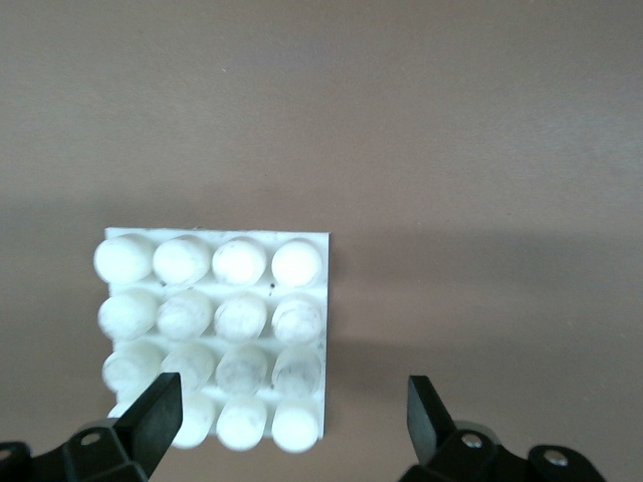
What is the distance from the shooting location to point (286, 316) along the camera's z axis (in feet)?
0.685

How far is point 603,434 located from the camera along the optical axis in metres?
0.235

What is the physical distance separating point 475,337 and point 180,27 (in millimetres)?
240

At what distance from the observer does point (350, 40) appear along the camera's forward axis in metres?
0.205

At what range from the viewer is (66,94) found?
21.2cm

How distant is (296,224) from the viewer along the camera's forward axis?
0.221 metres

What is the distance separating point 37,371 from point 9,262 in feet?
0.225

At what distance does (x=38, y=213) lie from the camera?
0.730 feet

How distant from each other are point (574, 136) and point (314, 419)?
0.214 metres

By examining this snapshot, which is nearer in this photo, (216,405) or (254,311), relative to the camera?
(254,311)

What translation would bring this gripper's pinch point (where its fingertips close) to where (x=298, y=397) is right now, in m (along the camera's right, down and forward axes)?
(-0.003, 0.027, 0.054)

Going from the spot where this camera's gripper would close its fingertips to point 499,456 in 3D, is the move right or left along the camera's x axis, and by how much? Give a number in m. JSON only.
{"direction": "right", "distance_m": 0.057}

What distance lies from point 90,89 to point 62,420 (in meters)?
0.201

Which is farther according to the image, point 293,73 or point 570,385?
point 570,385

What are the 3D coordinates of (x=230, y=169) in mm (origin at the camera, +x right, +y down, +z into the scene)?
(-52, -41, 217)

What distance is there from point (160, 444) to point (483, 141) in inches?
8.12

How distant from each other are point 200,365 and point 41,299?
0.104m

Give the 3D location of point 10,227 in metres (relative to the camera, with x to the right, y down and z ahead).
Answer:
(-0.182, -0.009, 0.224)

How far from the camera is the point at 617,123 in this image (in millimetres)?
210

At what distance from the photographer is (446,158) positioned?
0.214 metres

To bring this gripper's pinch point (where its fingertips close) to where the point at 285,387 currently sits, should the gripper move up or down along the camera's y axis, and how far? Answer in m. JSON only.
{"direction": "down", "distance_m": 0.020}

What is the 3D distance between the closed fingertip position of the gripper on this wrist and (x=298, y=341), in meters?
0.048

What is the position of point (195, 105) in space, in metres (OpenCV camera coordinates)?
(-0.070, -0.075, 0.212)

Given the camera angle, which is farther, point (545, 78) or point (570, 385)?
point (570, 385)

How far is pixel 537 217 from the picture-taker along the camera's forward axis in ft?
0.714
